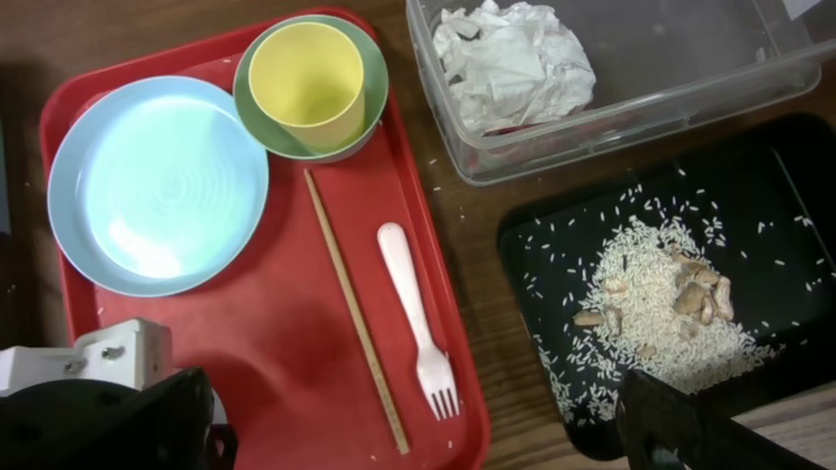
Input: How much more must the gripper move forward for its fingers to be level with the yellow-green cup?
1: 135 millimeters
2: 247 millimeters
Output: 2
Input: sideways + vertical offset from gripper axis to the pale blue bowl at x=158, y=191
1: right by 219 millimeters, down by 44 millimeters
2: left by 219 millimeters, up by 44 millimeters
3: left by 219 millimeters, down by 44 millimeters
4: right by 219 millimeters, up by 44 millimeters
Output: 3
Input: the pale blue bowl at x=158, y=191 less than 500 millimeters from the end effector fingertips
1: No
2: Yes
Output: 2
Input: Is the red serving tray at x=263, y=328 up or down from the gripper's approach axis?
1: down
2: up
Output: 1
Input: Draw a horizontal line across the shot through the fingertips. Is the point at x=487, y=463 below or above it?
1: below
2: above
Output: 1
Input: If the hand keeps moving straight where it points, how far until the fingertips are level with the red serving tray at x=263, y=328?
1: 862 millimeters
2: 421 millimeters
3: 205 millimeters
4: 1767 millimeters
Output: 3
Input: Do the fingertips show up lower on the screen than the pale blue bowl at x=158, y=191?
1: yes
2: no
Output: 1
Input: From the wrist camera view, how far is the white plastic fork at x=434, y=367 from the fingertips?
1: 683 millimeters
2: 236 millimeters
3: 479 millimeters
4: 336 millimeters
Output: 2
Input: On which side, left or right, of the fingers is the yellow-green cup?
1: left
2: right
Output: 1
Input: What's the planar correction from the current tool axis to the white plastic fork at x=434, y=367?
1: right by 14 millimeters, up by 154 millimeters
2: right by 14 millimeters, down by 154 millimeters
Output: 2
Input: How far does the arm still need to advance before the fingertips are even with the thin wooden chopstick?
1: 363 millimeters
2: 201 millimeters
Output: 2
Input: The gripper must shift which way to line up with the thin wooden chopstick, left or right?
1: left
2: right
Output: 1
